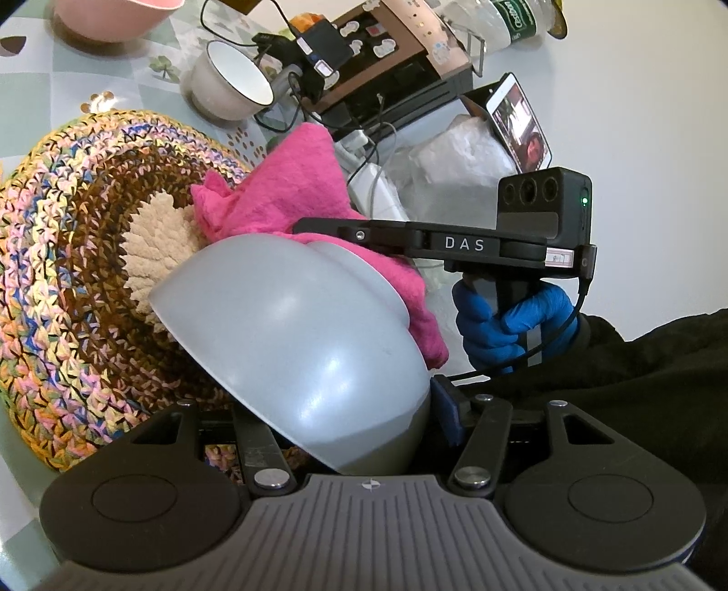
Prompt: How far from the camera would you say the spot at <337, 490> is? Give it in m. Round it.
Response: 0.06 m

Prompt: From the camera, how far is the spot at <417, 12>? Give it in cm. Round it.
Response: 55 cm

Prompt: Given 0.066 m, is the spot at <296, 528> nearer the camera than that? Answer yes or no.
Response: yes

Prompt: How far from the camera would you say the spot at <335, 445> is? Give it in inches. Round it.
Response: 3 in

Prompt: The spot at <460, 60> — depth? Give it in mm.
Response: 574 mm

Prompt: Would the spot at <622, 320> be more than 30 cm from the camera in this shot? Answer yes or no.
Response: yes

